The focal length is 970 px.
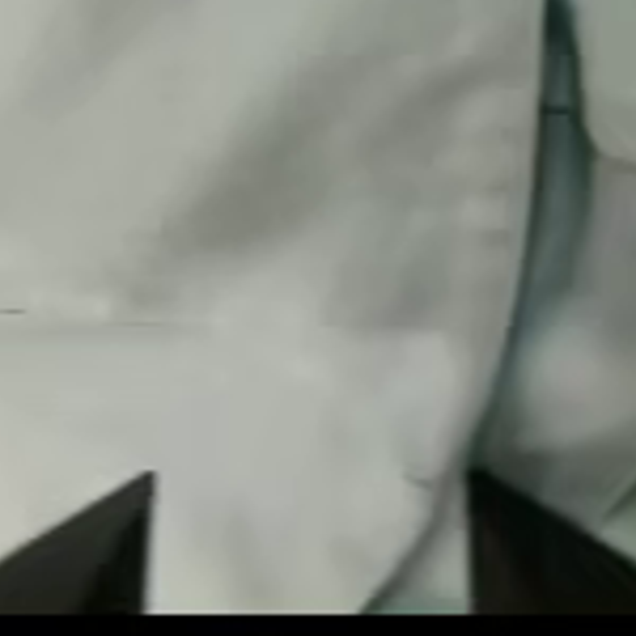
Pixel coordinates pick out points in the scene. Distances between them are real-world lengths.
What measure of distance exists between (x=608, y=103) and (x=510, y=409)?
0.05m

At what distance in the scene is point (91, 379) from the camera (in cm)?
24.4

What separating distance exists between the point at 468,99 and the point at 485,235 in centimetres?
2.1

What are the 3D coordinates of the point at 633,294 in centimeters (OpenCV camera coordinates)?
(4.6, -0.3, 14.2)

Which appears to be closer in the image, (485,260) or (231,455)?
(485,260)

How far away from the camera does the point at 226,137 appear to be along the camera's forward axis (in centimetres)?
18.0

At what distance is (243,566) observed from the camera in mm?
226

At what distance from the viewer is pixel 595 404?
150mm

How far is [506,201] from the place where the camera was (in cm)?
15.2

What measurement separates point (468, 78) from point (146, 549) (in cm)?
10.5

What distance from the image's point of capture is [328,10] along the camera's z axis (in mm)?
157

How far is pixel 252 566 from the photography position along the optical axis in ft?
0.74

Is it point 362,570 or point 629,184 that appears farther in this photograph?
point 362,570

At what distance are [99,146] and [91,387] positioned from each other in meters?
0.07

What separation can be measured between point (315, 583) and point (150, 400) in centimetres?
5.7

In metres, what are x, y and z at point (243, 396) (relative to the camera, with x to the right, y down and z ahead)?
(-0.016, 0.017, 0.210)

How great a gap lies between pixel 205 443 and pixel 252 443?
1.5 cm

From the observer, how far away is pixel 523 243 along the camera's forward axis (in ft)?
0.50

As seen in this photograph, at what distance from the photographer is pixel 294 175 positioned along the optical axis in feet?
0.57

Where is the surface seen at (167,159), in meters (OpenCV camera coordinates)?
(-0.030, -0.032, 0.195)

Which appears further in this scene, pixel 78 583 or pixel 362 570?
pixel 362 570
